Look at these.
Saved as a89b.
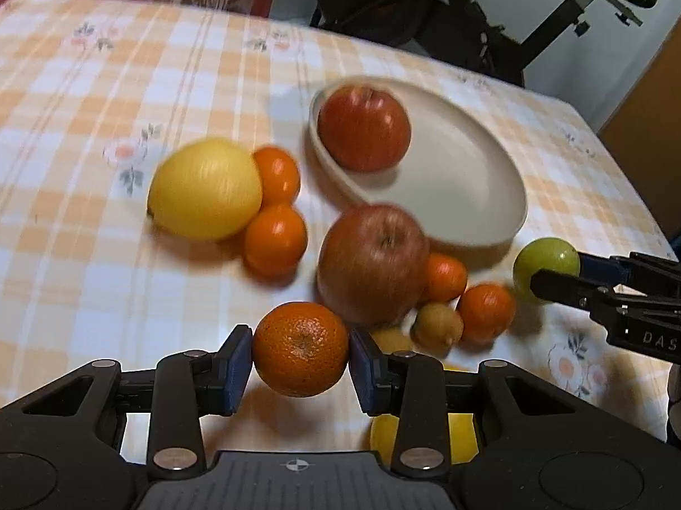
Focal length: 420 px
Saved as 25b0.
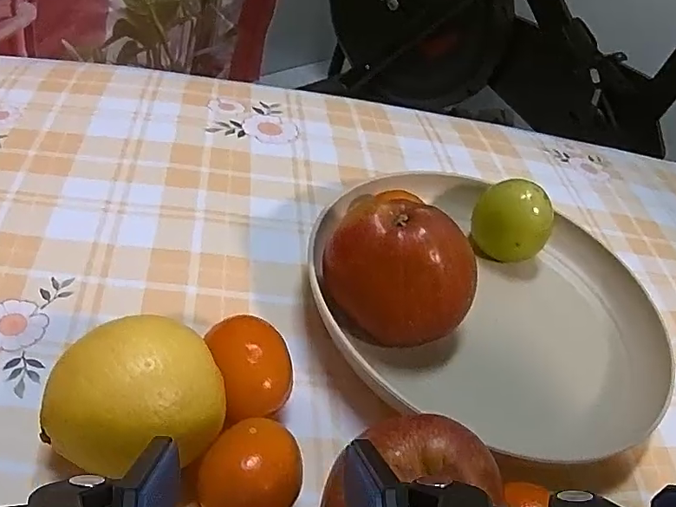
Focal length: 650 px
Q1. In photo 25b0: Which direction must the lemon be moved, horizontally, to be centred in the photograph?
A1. right

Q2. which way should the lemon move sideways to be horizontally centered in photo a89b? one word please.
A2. right

